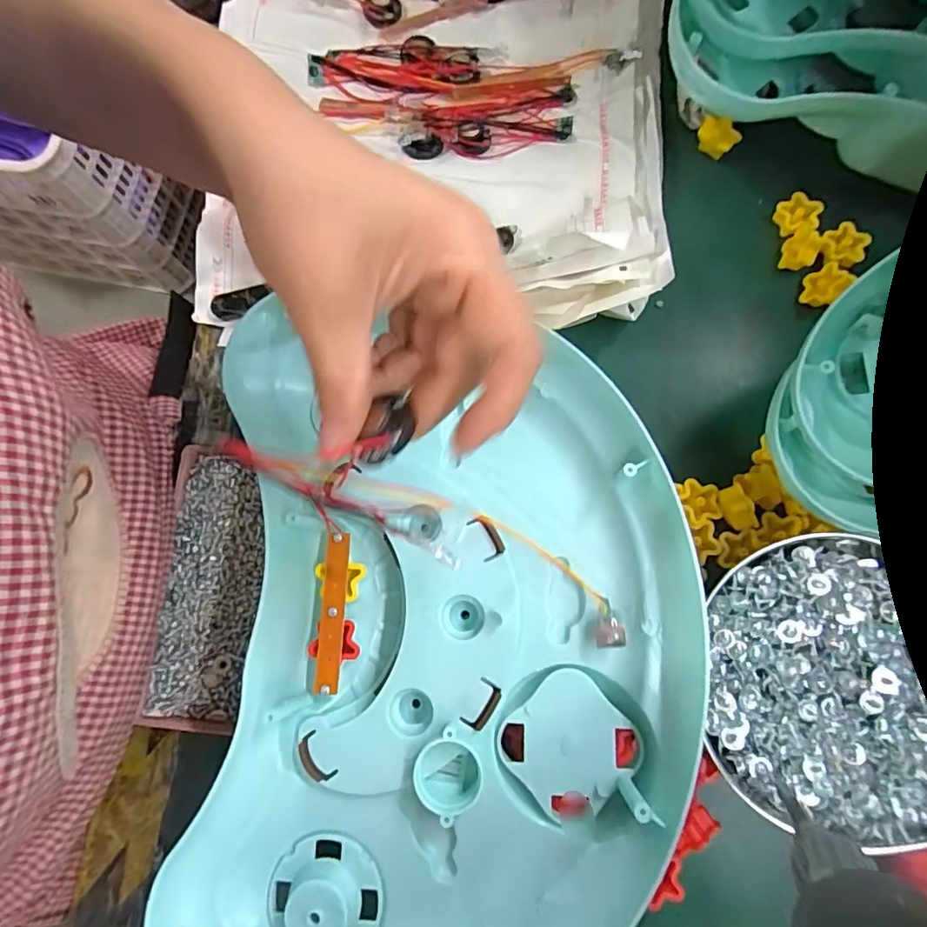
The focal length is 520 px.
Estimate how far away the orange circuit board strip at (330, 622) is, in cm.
26.5
